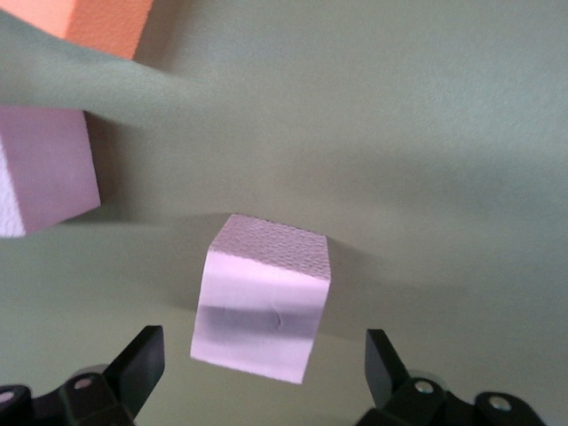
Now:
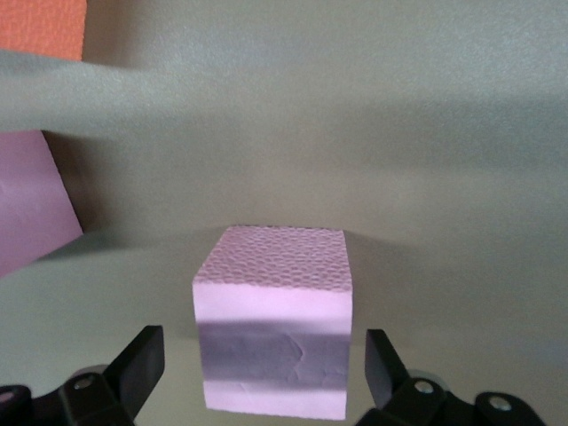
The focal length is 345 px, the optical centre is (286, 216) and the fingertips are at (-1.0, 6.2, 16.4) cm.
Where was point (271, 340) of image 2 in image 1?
[258, 307]
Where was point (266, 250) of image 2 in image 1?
[265, 238]
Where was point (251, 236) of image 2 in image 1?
[252, 225]
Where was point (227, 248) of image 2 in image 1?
[233, 230]
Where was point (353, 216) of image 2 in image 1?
[336, 225]
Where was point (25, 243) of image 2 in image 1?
[59, 205]
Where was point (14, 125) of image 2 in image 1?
[59, 102]
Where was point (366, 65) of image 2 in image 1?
[365, 107]
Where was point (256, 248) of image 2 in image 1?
[257, 234]
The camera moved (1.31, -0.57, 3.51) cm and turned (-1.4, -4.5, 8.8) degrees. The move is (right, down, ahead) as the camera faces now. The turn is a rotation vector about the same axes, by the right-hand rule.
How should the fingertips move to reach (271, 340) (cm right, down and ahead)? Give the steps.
Same point in image 1: (258, 307)
Lens distortion: small
With the camera's turn undone = (258, 307) rotated by (1.4, 4.5, -8.8) degrees = (299, 299)
Parallax in y = 299 - 340 = -41 px
Pixels from centre = 299 - 216 = 83 px
Depth = (focal length * move down - pixels from centre * move ahead) / parallax = (345 * (-0.57) - 83 * 3.51) / (-41) = (-196.65 - 291.33) / (-41) = -487.98 / (-41) = 11.9 cm
Right of the camera = (x - centre x) * depth / focal length = (271 - 286) * 11.9 / 345 = -0.5 cm
Down from the camera = (y - centre y) * depth / focal length = (340 - 216) * 11.9 / 345 = 4.3 cm
From the fingertips = (right, down, depth) - fingertips = (-0.5, 4.3, 11.9) - (-1.0, 6.2, 16.4) = (0.5, -1.9, -4.5) cm
Would the fingertips close on that exact spot? no
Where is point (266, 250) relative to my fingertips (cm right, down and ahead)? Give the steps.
Same point in image 1: (265, 238)
Lens distortion: small
With the camera's turn undone = (265, 238) rotated by (1.4, 4.5, -8.8) degrees = (295, 230)
Parallax in x = 295 - 266 = 29 px
Pixels from centre = 295 - 286 = 9 px
Depth = (focal length * move right - pixels from centre * move ahead) / parallax = (345 * 1.31 - 9 * 3.51) / 29 = (451.95 - 31.59) / 29 = 420.36 / 29 = 14.5 cm
Right of the camera = (x - centre x) * depth / focal length = (266 - 286) * 14.5 / 345 = -0.8 cm
Down from the camera = (y - centre y) * depth / focal length = (250 - 216) * 14.5 / 345 = 1.4 cm
From the fingertips = (right, down, depth) - fingertips = (-0.8, 1.4, 14.5) - (-1.0, 6.2, 16.4) = (0.2, -4.8, -1.9) cm
Would the fingertips close on that exact spot? no
